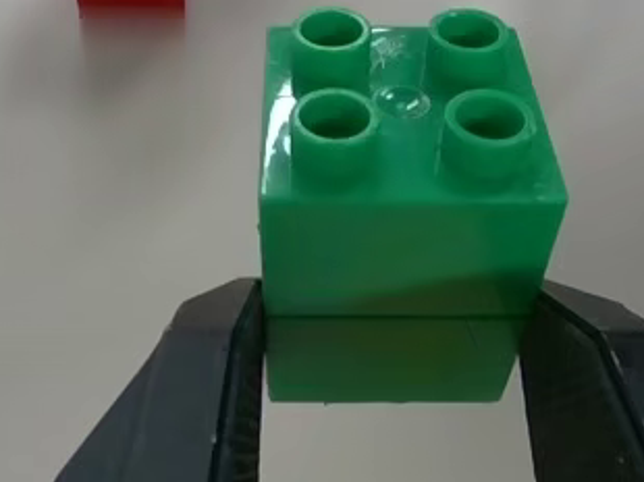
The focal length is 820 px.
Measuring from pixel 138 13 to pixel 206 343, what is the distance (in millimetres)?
192

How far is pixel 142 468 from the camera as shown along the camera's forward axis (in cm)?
6.4

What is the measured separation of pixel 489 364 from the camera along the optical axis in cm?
10.1

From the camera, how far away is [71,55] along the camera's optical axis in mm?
239

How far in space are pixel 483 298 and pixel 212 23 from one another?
176 millimetres

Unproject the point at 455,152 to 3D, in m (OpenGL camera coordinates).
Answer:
(0.014, 0.009, -0.086)

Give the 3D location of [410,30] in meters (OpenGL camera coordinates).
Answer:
(0.011, 0.027, -0.107)

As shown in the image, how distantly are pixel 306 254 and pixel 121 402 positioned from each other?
2.8 centimetres

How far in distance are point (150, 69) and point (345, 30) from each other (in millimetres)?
147

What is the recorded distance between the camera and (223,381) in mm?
73

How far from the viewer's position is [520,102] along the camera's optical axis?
0.089 metres

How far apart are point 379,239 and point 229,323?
0.060 feet

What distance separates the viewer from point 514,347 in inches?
3.90

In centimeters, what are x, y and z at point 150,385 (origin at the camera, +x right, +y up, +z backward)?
(-1.5, -1.3, -7.2)

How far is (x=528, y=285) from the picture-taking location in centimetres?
9.3

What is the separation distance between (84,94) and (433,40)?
15.8 cm

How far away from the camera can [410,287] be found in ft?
0.306

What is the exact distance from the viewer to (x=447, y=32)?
0.100 meters
